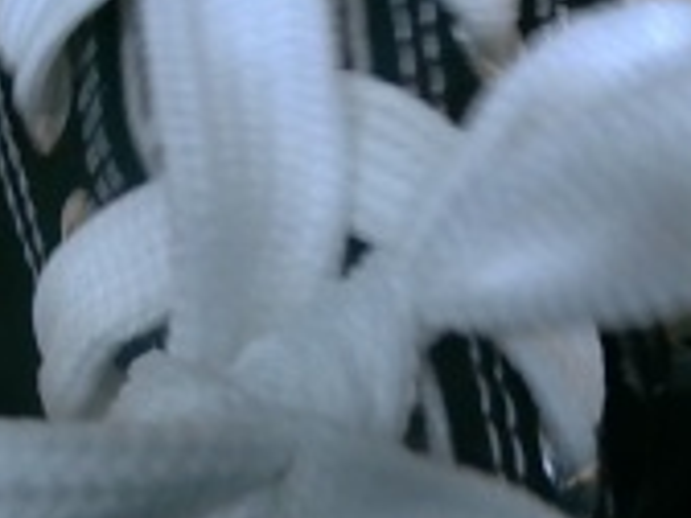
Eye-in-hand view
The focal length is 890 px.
Camera distance of the surface at (314,376)? -> Approximately 7.3 cm
For this image, is the surface at (207,195) less than 20 cm away from the camera? Answer yes or no. -> Yes
depth from camera for the surface at (680,351) -> Approximately 7.9 cm
Let me know the depth of the surface at (252,298). -> Approximately 7.9 cm
How far off is the surface at (207,195) from the surface at (660,376)? -> Approximately 4.4 cm
camera to the surface at (660,376) distance pls -> Approximately 7.9 cm
